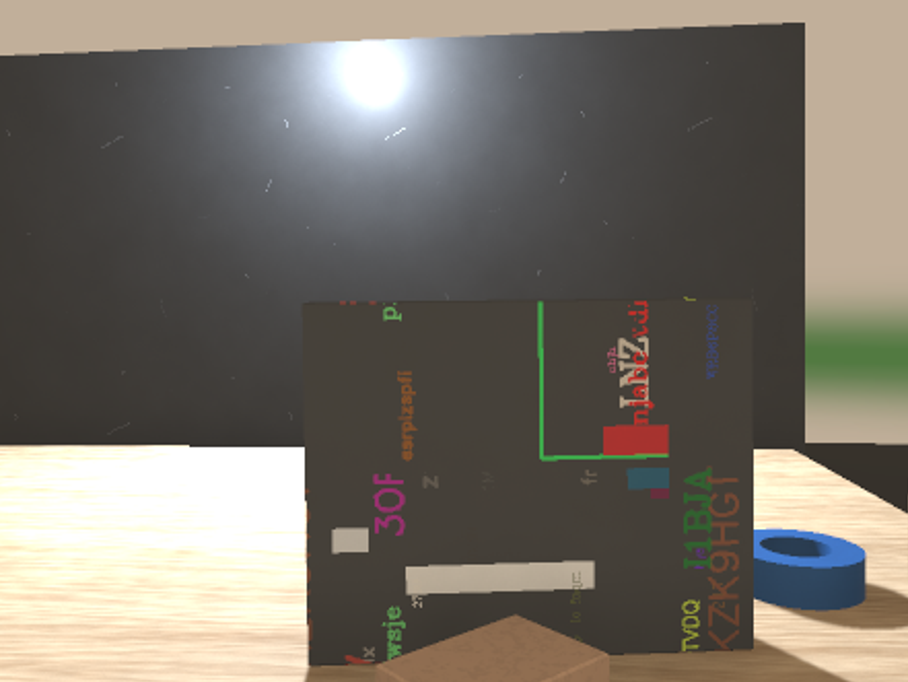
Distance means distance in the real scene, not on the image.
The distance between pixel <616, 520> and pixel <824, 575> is 4.5 inches.
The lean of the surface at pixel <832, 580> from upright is 0°.
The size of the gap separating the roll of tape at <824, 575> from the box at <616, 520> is 1.3 inches.
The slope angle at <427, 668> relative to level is 0°.
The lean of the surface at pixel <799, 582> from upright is 0°.
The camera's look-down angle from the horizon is 3°.
